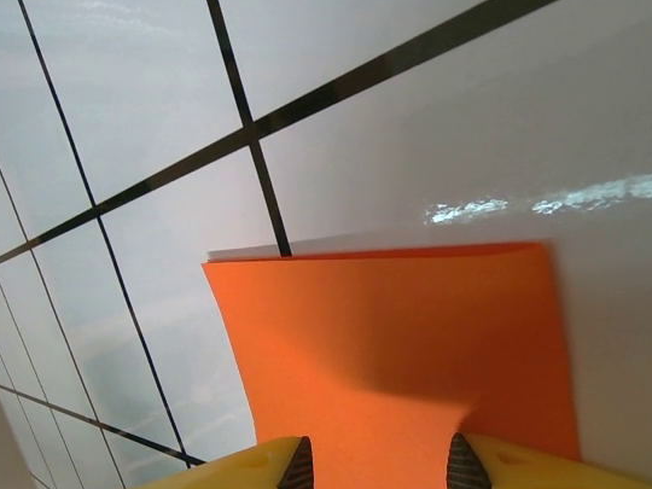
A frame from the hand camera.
distance from fingertips to the orange sheet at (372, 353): 0.8 inches
